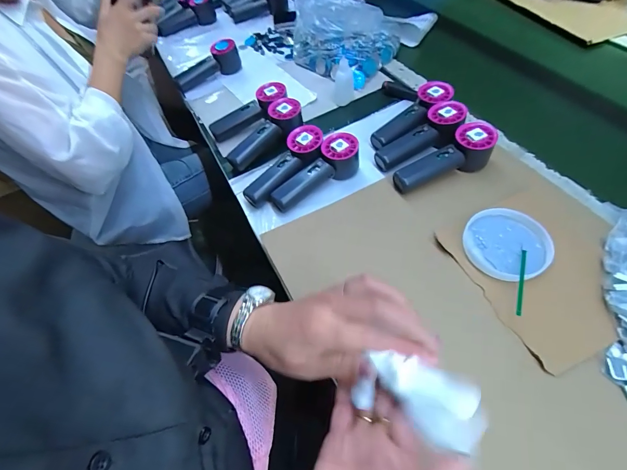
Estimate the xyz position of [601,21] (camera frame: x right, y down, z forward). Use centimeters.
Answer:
(69.6, -51.7, 78.7)

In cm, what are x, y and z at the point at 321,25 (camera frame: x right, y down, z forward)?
(1.8, -45.7, 71.0)

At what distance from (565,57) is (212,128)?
787 mm

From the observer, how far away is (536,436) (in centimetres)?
46.3

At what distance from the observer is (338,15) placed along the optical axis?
0.685 metres

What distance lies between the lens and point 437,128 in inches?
20.11

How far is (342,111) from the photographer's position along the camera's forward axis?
640mm

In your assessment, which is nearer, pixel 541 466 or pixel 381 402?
pixel 381 402

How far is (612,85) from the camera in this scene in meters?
0.684

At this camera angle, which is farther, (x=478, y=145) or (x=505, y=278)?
(x=478, y=145)

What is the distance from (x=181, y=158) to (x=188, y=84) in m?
0.171

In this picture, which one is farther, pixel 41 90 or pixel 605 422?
pixel 41 90

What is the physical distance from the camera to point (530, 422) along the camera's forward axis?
47.1cm

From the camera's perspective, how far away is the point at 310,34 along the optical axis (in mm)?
727

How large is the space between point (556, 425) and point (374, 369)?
0.398 metres

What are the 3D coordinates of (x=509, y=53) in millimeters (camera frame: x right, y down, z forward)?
(431, -399, 716)

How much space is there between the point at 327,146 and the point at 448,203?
0.198 meters

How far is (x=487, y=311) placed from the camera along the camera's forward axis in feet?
1.259

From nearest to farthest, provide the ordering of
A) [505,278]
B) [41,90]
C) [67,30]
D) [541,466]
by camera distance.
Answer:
[505,278], [541,466], [41,90], [67,30]

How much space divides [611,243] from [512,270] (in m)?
0.133

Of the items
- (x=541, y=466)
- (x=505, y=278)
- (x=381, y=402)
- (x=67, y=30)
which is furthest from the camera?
(x=67, y=30)

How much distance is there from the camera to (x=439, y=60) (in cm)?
76.1

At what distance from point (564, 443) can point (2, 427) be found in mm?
598
